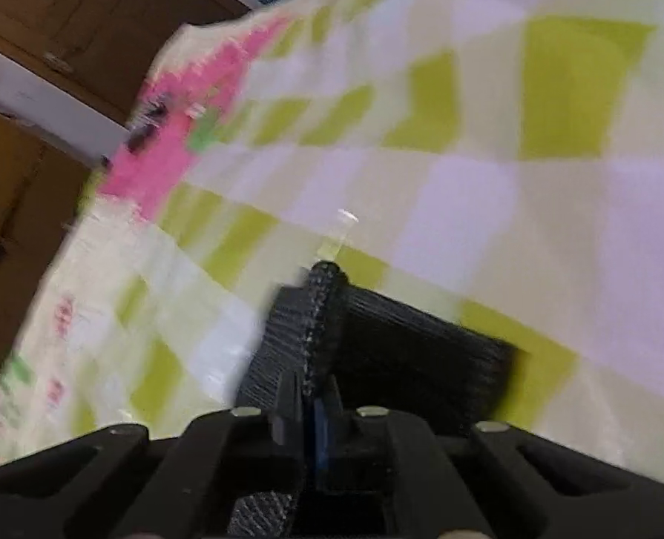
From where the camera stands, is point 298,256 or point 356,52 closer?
point 298,256

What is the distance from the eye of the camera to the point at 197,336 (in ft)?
1.091

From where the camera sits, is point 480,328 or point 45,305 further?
point 45,305

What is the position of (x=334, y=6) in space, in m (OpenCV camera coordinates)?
(0.004, -0.228, 0.441)

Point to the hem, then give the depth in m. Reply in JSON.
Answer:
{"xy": [320, 321], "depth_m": 0.142}

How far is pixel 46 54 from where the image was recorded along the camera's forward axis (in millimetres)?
2358

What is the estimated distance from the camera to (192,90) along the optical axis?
0.834 metres

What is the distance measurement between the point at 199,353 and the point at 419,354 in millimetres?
200

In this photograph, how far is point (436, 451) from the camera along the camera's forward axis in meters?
0.082

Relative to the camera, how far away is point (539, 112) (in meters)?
0.178

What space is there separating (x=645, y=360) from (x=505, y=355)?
44mm

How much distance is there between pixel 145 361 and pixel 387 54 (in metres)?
0.260

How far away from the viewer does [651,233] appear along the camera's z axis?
0.417 ft

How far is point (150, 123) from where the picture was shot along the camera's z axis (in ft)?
3.397

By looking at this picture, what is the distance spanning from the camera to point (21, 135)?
1955 mm

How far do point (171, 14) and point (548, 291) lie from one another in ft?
9.576

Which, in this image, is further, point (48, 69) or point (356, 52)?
point (48, 69)

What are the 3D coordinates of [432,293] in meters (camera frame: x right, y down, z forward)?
(0.037, 0.009, 0.203)
